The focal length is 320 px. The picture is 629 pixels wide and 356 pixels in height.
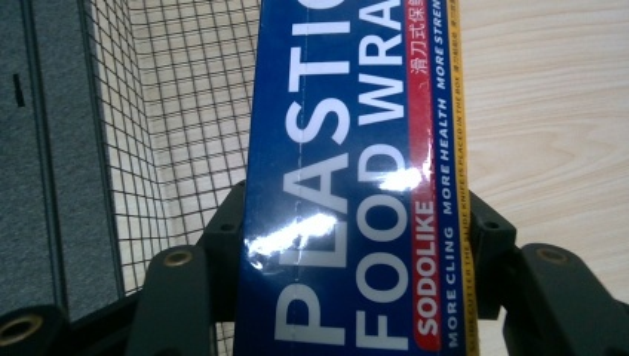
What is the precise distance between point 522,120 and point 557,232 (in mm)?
97

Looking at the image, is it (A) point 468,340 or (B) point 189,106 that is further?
(B) point 189,106

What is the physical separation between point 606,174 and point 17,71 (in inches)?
53.58

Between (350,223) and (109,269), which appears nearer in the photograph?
(350,223)

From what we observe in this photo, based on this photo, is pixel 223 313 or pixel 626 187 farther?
pixel 626 187

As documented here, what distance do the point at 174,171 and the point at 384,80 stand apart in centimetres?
20.5

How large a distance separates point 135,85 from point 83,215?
853 millimetres

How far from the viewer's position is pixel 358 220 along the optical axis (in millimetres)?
71

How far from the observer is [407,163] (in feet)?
0.241

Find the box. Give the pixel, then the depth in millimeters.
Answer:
[349, 149], 75 millimeters

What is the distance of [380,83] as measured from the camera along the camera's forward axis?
78 mm

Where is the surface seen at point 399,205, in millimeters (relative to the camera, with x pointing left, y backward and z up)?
(-19, -71, -6)

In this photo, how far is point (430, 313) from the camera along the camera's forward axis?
2.62 inches

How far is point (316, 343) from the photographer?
67 mm

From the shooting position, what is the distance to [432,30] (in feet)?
0.263

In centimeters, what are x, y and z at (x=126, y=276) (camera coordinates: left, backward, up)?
(13.2, -22.4, -6.9)

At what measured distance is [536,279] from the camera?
0.062 metres

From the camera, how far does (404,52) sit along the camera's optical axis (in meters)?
0.079
